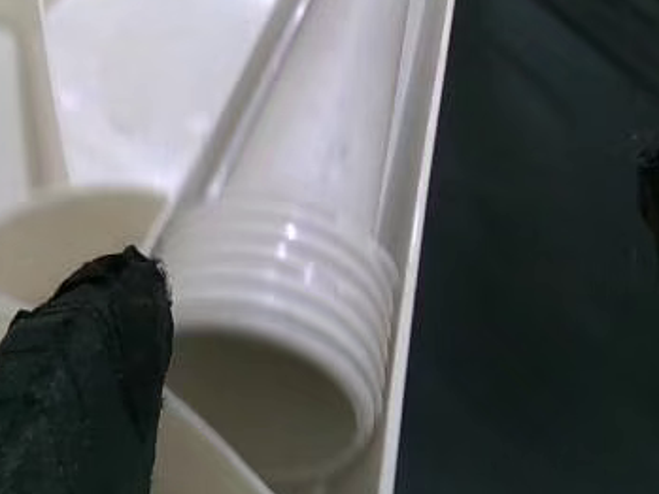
### From where this photo was taken, how far away is the loose table leg @ (314, 151)?
That's 16.5 cm.

### Work out how far pixel (36, 40) is from the loose table leg @ (314, 151).
I'd say 9.1 cm.

### Is pixel (93, 93) nearer the camera than pixel (338, 142), or is it the reverse?
Pixel (338, 142) is in front.

### Which has the larger distance to the camera, pixel (104, 413) or pixel (123, 27)?
Pixel (123, 27), by depth.

